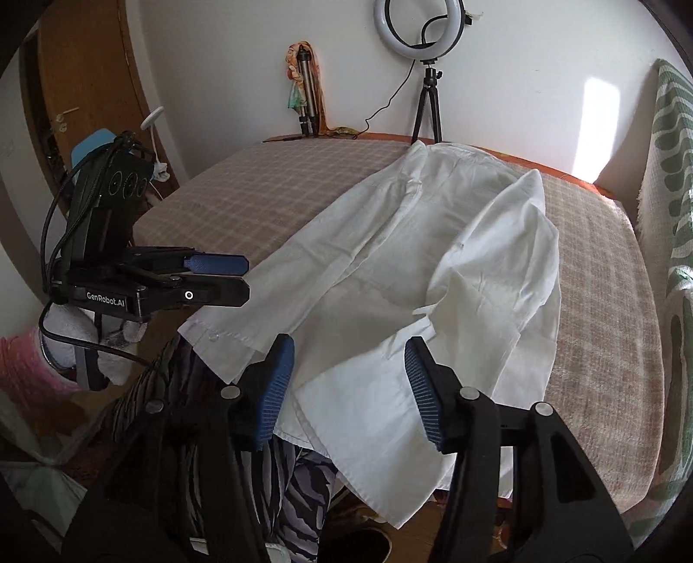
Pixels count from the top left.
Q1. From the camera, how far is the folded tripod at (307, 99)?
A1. ~0.70m.

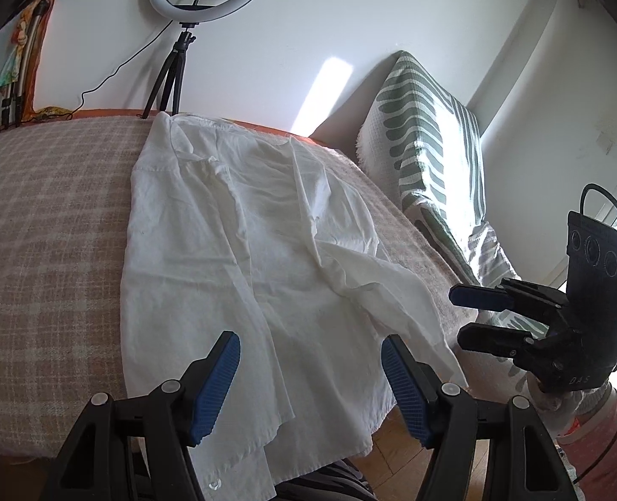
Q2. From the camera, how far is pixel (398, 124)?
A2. ~0.66m.

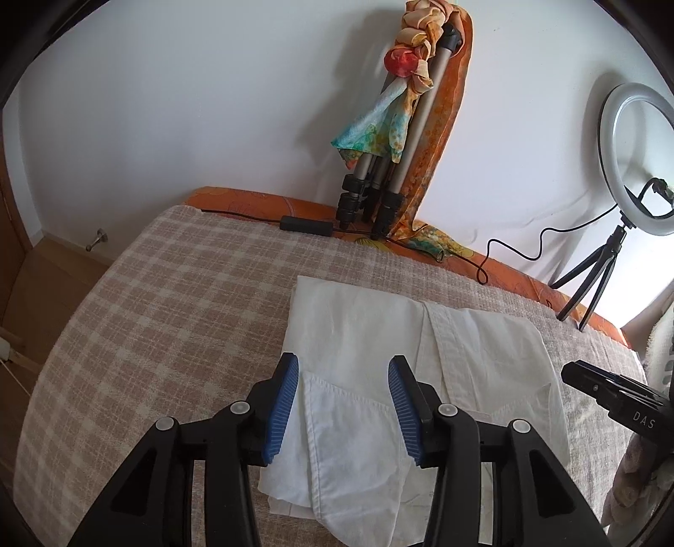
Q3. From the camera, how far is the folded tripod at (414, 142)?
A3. ~0.25m.

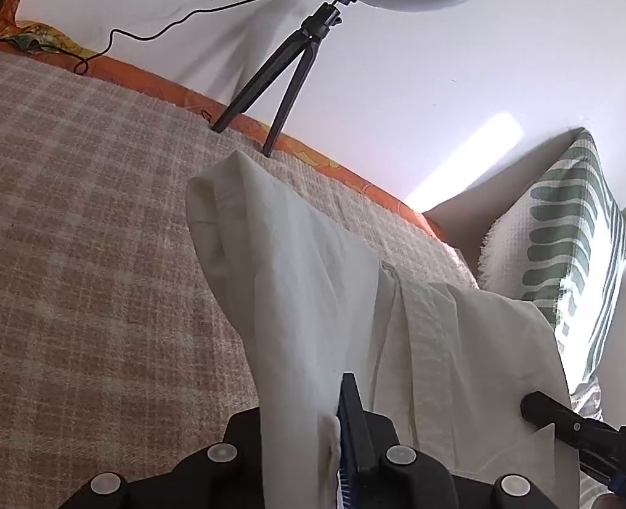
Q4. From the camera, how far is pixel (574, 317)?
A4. ~0.72m.

